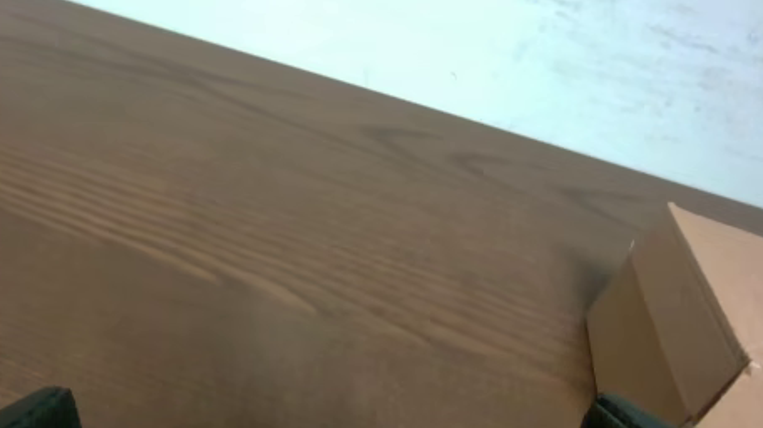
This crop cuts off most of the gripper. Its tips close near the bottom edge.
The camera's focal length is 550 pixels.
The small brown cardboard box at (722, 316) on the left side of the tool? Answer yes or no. no
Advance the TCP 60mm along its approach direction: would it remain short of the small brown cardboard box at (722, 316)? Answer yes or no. yes
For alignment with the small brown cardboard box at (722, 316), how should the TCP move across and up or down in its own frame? 175mm to the right, 67mm down
